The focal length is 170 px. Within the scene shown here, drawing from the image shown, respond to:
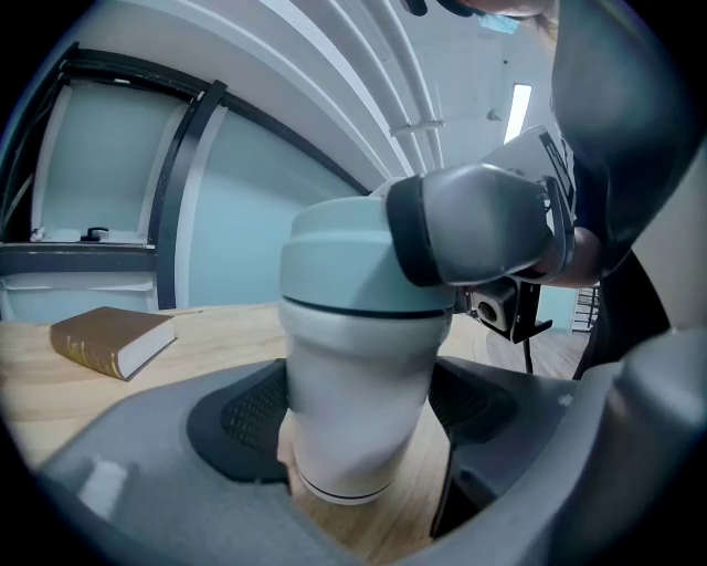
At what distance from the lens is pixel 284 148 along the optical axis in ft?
2.993

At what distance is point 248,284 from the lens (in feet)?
2.839

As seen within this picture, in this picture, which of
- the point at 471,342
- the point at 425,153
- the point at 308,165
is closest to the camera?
the point at 471,342

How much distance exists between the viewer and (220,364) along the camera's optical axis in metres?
0.200

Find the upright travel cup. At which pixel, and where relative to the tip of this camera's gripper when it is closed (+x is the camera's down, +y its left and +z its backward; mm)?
(359, 409), offset (-5, 7, 56)

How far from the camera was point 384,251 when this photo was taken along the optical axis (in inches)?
1.75

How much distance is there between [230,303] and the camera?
78.4cm

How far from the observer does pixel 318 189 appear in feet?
4.089

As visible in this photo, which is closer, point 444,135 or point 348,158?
point 348,158

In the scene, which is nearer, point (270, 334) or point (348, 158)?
point (270, 334)

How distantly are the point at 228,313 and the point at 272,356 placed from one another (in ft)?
0.953

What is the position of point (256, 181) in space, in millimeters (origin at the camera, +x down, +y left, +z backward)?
(-586, 592, -815)

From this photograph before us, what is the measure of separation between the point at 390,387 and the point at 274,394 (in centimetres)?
5.3

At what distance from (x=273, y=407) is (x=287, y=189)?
1.241 meters

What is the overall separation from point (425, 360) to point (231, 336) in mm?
386

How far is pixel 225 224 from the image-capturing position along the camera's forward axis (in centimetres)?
71.6

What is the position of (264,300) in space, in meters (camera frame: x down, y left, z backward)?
(0.121, 0.581, -0.968)

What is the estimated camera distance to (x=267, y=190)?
0.889 metres
